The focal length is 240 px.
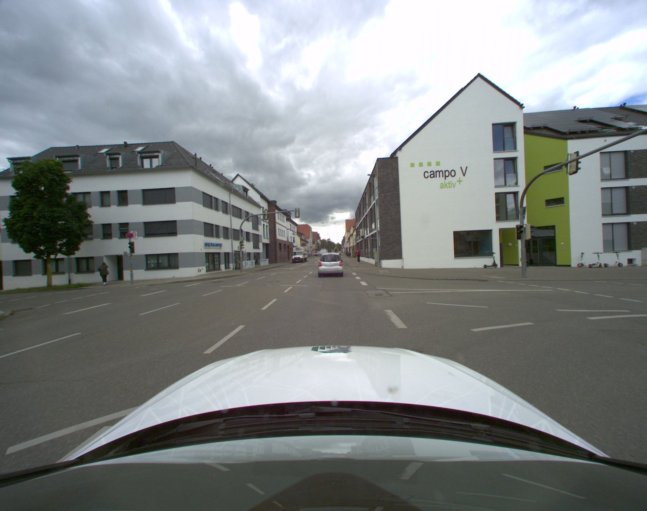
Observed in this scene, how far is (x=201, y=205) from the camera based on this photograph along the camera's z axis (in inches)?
863

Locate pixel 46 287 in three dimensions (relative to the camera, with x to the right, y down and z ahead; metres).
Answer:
(-20.45, 2.41, 17.55)

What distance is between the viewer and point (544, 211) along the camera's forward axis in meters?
21.2

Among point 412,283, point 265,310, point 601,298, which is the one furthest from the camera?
point 412,283

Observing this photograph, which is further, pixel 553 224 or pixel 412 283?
pixel 553 224

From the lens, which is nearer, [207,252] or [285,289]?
[285,289]

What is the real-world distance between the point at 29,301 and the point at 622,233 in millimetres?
40194

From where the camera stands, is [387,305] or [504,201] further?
[504,201]

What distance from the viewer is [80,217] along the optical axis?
61.8 ft

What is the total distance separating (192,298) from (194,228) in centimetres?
1382

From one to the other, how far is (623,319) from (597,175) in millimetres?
23096

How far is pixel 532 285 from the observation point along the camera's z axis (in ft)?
33.6

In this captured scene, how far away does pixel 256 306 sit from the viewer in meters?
7.16

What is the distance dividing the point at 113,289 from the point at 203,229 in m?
8.57

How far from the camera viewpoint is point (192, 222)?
20.5m

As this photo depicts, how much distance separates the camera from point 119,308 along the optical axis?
816 cm

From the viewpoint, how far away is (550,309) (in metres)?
5.94

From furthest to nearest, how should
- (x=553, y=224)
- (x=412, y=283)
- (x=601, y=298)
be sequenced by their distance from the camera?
(x=553, y=224), (x=412, y=283), (x=601, y=298)

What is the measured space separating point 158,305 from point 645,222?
33.9 meters

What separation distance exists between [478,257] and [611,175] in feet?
41.2

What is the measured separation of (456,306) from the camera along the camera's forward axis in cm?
655

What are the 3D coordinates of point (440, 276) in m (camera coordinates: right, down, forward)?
(6.91, 1.34, 14.92)

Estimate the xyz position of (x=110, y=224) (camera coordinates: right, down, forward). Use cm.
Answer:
(-1861, -245, 2070)
